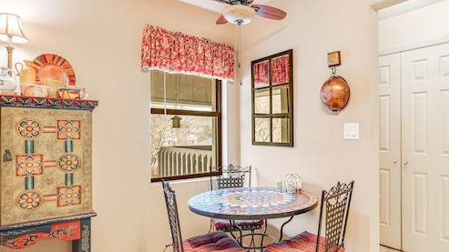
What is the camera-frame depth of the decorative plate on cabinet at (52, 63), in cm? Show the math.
Edge pixels: (34, 68), (73, 69)
Actual size parallel to the image plane: about 30.0 cm
Size in the image = sqrt((73 - 34)^2 + (69 - 68)^2) = 39 px
Focal length: about 300 px
Depth = focal length * actual size / size in the image = 300 * 30.0 / 39 = 230.8 cm
